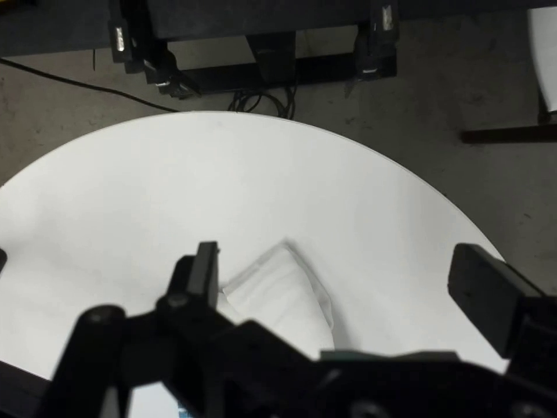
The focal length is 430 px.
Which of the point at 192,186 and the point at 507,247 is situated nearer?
the point at 192,186

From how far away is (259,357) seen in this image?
8.8 cm

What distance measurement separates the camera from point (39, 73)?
3.953 ft

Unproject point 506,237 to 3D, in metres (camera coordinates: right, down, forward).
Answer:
(0.643, 0.082, 1.248)

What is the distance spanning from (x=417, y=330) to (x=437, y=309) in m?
0.04

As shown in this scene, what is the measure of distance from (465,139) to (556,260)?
1.418 ft

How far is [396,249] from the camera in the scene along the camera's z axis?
0.53 m

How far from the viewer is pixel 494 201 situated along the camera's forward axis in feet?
4.05

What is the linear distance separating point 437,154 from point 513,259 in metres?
0.37

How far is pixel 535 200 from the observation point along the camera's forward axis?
1.23m

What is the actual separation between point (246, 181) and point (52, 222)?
0.27 metres

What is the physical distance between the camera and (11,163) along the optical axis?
137.0 cm

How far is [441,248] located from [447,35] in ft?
2.86

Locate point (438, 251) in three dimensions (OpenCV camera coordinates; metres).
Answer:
(0.193, 0.052, 0.529)

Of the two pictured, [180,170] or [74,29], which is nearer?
[74,29]

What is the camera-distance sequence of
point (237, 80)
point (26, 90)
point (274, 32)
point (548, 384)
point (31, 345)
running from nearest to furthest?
point (548, 384) → point (274, 32) → point (31, 345) → point (237, 80) → point (26, 90)

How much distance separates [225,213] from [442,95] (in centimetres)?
89.7

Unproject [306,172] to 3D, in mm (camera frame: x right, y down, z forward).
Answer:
(33, -45, 526)

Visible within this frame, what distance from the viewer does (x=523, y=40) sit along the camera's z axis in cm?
117.0

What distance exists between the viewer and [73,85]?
1286mm

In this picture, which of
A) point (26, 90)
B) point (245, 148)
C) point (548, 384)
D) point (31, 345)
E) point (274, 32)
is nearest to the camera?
point (548, 384)

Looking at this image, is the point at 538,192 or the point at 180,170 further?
the point at 538,192

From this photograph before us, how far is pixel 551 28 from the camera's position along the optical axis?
774mm
